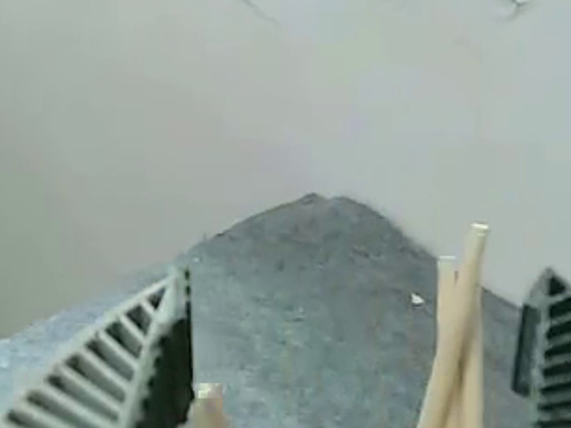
Point (382, 64) or point (30, 427): which one is farther away from the camera?
Answer:
Point (382, 64)
Point (128, 154) or the white wall at (302, 53): which one is farther away from the camera?
Answer:
Point (128, 154)
Point (334, 313) or point (343, 210): which one is farther away from the camera?
Answer:
Point (343, 210)
How far does the camera sit from point (360, 243)?
Answer:
About 56.0 cm
Please report the distance between the lens and point (231, 281).
Answer:
About 52.4 cm
